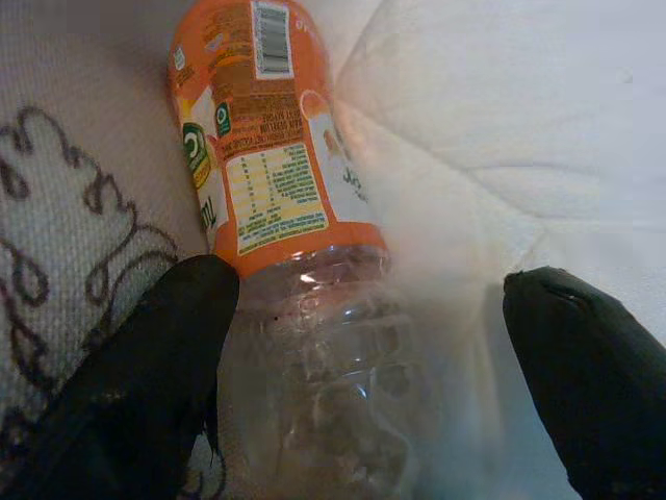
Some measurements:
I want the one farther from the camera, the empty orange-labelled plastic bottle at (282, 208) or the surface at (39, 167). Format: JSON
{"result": "empty orange-labelled plastic bottle at (282, 208)"}
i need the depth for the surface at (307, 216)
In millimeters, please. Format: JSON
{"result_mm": 106}
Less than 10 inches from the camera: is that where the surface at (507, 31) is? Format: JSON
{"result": true}
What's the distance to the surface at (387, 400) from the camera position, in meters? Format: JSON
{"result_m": 0.10}
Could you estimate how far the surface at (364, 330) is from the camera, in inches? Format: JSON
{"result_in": 4}
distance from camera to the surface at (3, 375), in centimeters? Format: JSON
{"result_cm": 7}
